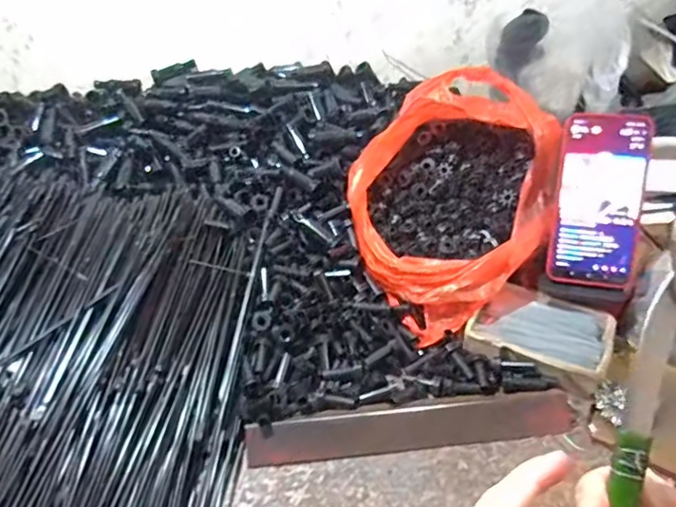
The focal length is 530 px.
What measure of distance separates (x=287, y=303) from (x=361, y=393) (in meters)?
0.117

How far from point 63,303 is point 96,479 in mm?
164

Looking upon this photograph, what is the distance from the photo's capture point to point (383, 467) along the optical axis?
464 millimetres

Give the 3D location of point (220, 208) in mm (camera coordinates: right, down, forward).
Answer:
(-134, -52, 609)

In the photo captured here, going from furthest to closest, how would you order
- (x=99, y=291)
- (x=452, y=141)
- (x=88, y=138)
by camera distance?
(x=88, y=138) > (x=452, y=141) > (x=99, y=291)

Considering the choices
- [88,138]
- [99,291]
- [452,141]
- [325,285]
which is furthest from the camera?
[88,138]

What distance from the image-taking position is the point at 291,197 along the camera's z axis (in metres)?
0.627

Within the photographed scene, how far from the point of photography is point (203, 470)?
448 millimetres

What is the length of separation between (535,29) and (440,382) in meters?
0.463

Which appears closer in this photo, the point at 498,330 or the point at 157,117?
the point at 498,330

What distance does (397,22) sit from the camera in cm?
78.8

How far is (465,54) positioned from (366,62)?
0.152m

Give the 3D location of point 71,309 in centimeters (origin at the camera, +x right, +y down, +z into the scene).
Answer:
(-24.2, 5.0, 48.4)

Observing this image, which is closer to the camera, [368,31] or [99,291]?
[99,291]

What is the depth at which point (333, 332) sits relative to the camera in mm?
543

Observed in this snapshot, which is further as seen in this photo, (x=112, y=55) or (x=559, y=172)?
(x=112, y=55)

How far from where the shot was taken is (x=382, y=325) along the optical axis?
0.538 m

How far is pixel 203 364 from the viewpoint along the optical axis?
49.2cm

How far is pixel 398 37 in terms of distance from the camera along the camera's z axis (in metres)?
0.801

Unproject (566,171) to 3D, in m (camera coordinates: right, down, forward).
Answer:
(0.225, -0.081, 0.524)

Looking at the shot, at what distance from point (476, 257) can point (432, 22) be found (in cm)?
41.5

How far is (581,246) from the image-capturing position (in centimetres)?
52.3

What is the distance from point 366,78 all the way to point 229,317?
1.482 ft
